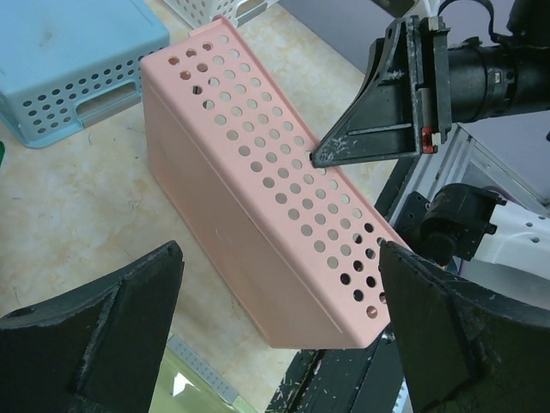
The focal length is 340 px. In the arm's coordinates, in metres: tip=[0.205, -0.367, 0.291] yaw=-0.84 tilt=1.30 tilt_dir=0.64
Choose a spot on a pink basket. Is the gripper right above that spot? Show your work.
Pink basket: at (287, 230)
Spot straight below the gripper: (208, 315)
Offset right in the image ≈ 0.030 m
Offset up in the image ≈ 0.040 m
Image right, in the arm's axes = (cos(yaw), sin(yaw)) = (cos(-0.84), sin(-0.84)) = (0.667, -0.745)
Image up, in the arm's axes = (-sin(yaw), cos(yaw)) = (0.745, 0.667)
Move = offset right · image right + offset up · image up = 0.030 · (0.667, -0.745) + 0.040 · (0.745, 0.667) = (0.050, 0.004) m
New position = tip + move = (0.205, -0.367) + (0.050, 0.004) = (0.255, -0.363) m
Length of the move = √(0.050² + 0.004²) = 0.050 m
Lined up (within 0.02 m)? 0.050 ≥ 0.02, so no
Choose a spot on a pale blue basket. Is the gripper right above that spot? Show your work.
Pale blue basket: at (71, 53)
Spot straight below the gripper: (208, 315)
Offset right in the image ≈ -0.176 m
Offset up in the image ≈ 0.244 m
Image right, in the arm's axes = (cos(yaw), sin(yaw)) = (cos(-0.84), sin(-0.84)) = (0.667, -0.745)
Image up, in the arm's axes = (-sin(yaw), cos(yaw)) = (0.745, 0.667)
Move = offset right · image right + offset up · image up = -0.176 · (0.667, -0.745) + 0.244 · (0.745, 0.667) = (0.064, 0.294) m
New position = tip + move = (0.205, -0.367) + (0.064, 0.294) = (0.269, -0.073) m
Length of the move = √(0.064² + 0.294²) = 0.301 m
Lined up (within 0.02 m)? 0.301 ≥ 0.02, so no
